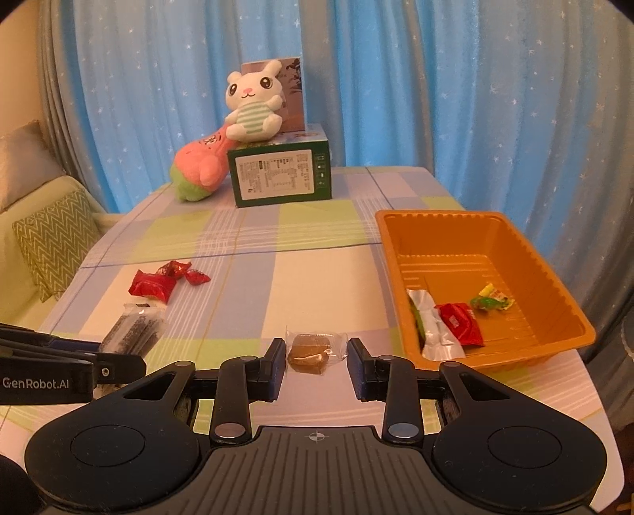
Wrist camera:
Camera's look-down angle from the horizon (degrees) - 35 deg
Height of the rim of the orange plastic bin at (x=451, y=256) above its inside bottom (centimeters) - 7 cm
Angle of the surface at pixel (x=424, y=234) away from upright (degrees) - 18 deg
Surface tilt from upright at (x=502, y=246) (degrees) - 13 deg
